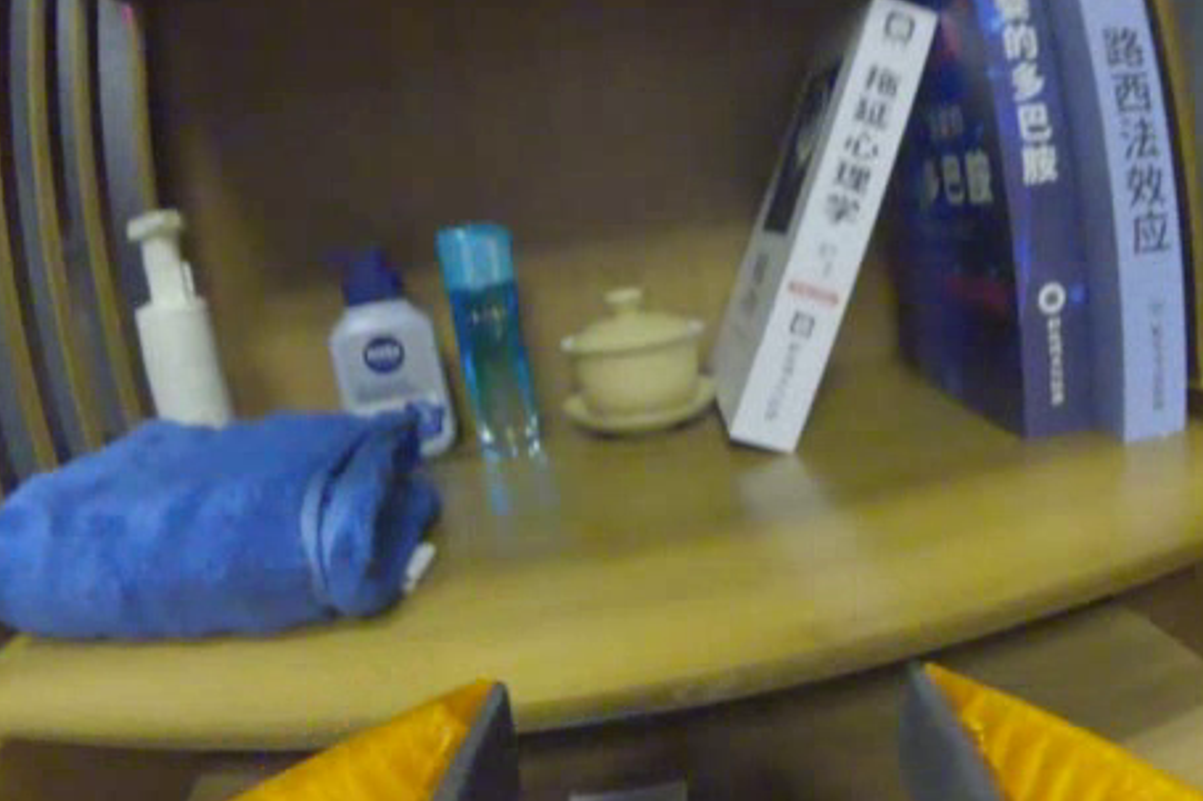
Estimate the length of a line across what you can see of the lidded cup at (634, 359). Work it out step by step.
Actual span ≈ 7.5 cm
Opposite edges: (568, 370), (704, 349)
Apparent span = √((704 − 568)² + (370 − 349)²) = 138 px
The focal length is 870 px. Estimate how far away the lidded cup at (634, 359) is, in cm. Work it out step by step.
Depth = focal length × actual span / apparent span = 870 × 7.5 / 138 = 47.3 cm
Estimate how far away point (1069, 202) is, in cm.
35.2
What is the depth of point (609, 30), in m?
0.526
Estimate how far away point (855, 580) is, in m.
0.269
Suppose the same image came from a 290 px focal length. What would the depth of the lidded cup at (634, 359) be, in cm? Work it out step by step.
Depth = focal length × actual span / apparent span = 290 × 7.5 / 138 = 15.8 cm
